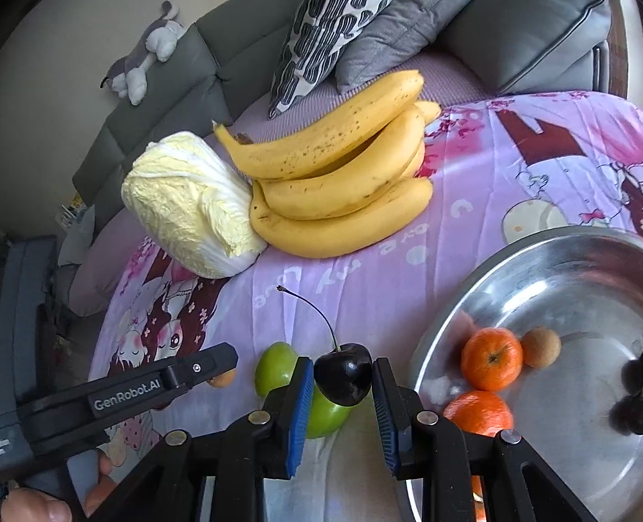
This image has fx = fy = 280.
> Please tell me the depth of the point at (379, 239) as seen from the camera. Give it in mm.
239 millimeters
> Depth estimate for the point at (228, 224), please. Give it in mm.
211 millimeters
> The point at (367, 398) or the point at (377, 252), which one's closer?
the point at (367, 398)
> how far away is the point at (219, 488) from the camera in this shot
Give it in mm.
45 millimeters
